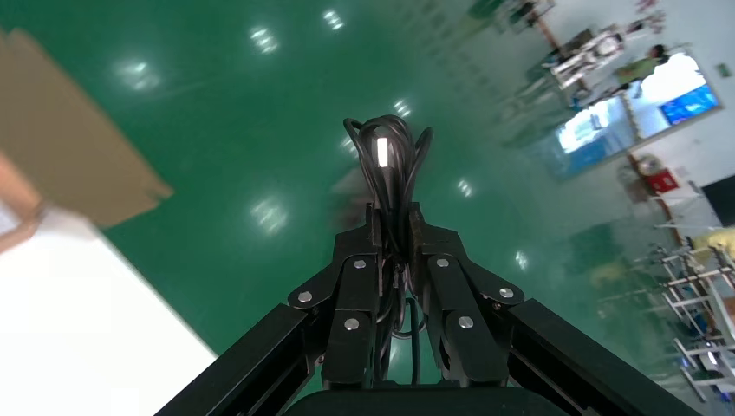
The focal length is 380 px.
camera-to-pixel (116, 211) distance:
19.2 inches
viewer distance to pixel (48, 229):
16.6 inches
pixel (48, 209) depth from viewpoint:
16.7 inches
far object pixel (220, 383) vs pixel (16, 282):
pixel (16, 282)
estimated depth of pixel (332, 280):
4.3 inches
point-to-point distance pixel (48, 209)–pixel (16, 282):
3.4 inches
